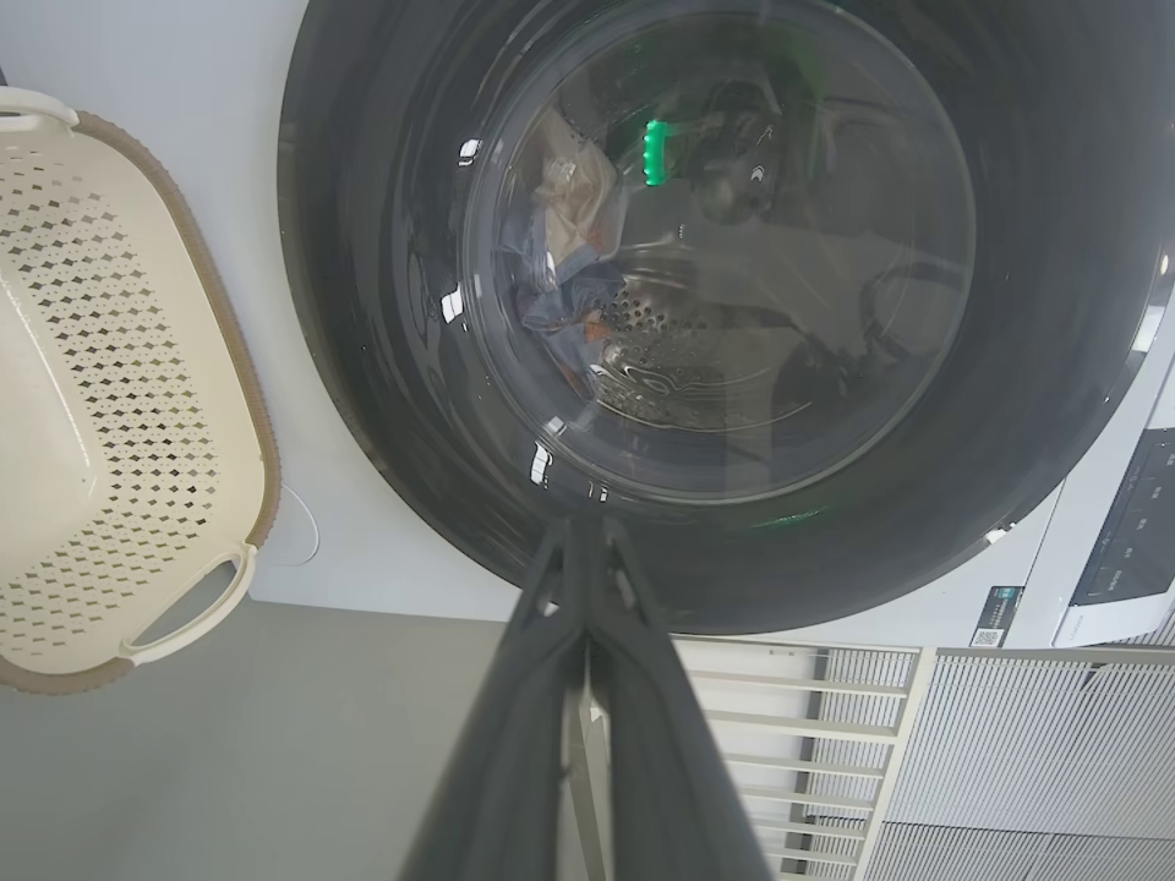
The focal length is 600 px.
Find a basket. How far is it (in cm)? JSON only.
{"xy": [49, 481], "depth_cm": 40.4}
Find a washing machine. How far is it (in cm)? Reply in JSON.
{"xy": [752, 273], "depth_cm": 36.9}
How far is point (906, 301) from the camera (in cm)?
33.1
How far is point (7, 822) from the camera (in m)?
0.361
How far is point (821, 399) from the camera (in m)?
0.370
